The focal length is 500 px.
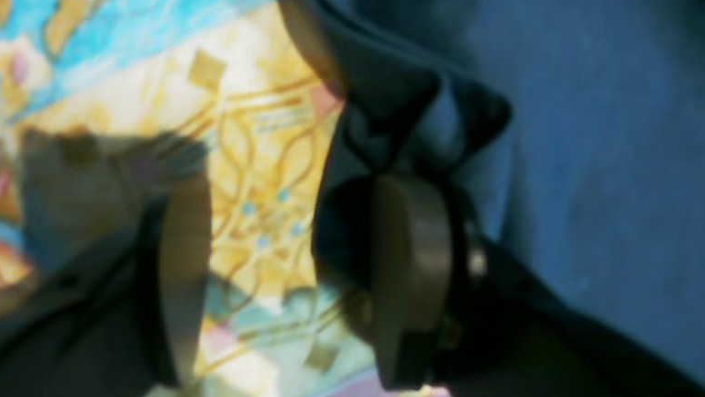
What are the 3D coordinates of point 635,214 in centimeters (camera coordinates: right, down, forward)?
(6.8, 0.4, 12.8)

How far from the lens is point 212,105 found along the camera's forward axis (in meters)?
0.110

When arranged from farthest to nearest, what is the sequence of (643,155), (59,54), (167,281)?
1. (643,155)
2. (59,54)
3. (167,281)

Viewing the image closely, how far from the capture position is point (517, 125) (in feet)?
0.379

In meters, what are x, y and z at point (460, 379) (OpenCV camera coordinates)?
(0.020, 0.033, 0.091)

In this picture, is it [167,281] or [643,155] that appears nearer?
[167,281]

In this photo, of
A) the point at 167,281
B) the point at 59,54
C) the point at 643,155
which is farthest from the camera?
the point at 643,155

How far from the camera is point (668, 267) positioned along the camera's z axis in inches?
5.16

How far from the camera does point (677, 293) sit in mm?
132

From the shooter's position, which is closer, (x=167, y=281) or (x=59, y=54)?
(x=167, y=281)

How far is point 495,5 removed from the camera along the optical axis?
0.360ft

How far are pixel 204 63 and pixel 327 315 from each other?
0.066 m

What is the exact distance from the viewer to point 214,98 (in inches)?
4.34

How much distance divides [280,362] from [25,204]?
2.75 inches

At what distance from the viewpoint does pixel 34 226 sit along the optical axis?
0.106 metres

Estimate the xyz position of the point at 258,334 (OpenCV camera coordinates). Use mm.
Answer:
(-23, 34, 120)

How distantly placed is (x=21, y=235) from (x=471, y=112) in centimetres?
10.3

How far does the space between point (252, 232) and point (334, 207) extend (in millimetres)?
20

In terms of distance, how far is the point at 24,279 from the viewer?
10.7 centimetres

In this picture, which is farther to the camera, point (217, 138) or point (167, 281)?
point (217, 138)

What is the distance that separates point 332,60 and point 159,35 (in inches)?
1.48

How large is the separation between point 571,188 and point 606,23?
37mm

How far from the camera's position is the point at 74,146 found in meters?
0.106
